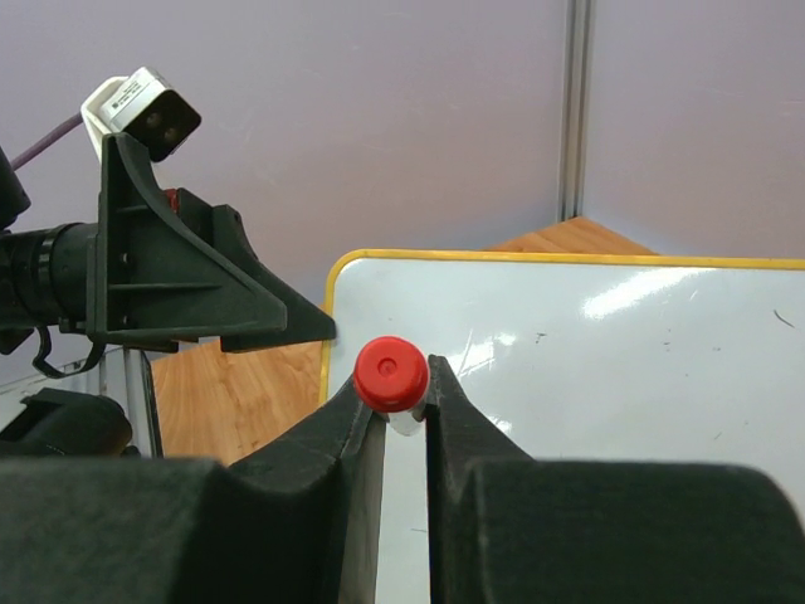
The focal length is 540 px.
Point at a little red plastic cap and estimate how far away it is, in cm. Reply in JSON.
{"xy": [391, 371], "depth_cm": 10.6}
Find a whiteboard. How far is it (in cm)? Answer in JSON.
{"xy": [761, 364], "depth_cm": 29.6}
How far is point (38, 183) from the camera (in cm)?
59.1
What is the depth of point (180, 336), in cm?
25.0
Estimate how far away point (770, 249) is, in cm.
66.8
